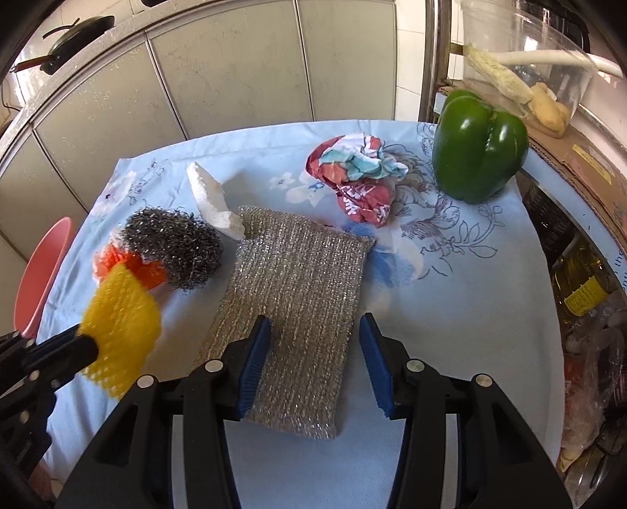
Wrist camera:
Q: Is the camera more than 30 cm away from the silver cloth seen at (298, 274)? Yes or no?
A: No.
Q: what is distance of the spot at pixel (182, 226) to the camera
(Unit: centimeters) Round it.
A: The camera is 13 cm from the spot at pixel (182, 226).
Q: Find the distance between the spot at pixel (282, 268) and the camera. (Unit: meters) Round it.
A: Roughly 0.14 m from the viewpoint.
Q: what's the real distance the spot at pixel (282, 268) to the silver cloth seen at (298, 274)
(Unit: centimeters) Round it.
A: Straight line: 1 cm.
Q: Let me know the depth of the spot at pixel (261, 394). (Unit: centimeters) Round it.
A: Close to 10 cm.
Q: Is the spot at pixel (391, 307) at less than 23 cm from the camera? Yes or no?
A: Yes.
